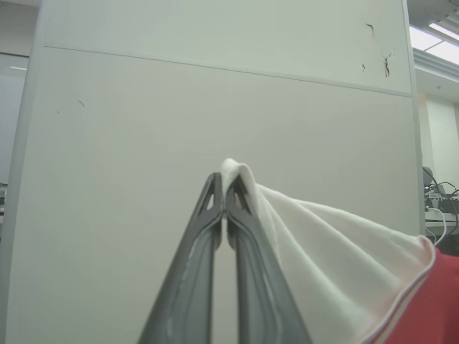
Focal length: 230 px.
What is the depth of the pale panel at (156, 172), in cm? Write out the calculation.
True size ~ 111.7 cm
Opposite edges: (11, 172), (419, 172)
Size in the image = 419 - 11 = 408 px
Distance from the camera = focal length * true size / size in the image = 230 * 111.7 / 408 = 63.0 cm
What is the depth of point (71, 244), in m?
0.517
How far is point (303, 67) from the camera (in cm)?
66.7
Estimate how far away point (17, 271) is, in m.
0.491
